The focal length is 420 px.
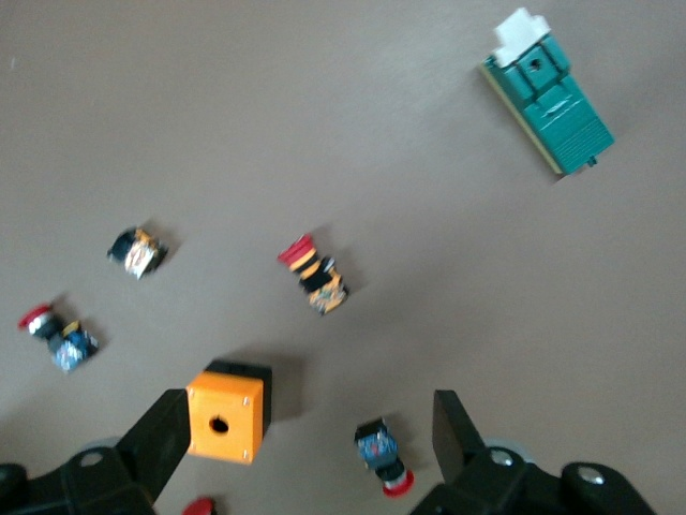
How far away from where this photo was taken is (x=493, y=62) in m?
0.33

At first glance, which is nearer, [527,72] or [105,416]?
[527,72]

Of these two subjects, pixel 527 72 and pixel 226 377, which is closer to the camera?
pixel 527 72

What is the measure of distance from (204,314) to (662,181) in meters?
0.47

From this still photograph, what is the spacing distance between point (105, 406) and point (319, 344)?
0.29 metres

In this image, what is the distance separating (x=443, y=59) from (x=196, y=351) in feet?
1.29

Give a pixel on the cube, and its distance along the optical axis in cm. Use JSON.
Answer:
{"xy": [225, 413], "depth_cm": 41.2}

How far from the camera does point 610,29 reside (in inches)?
13.41

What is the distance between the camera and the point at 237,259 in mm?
437

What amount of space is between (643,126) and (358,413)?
391mm

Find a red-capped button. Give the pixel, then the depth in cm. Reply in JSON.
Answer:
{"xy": [383, 456], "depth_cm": 44.2}

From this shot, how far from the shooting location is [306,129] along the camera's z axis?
0.40 metres

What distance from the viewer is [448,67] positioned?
1.196 ft

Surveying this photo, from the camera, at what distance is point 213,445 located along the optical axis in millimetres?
424

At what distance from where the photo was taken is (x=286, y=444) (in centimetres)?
48.8

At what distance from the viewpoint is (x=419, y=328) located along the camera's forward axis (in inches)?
16.90

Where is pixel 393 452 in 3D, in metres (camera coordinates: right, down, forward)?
(0.051, 0.204, 0.444)

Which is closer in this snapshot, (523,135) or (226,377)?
(523,135)

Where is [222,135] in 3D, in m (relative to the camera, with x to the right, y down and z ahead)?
(-0.122, -0.124, 0.407)
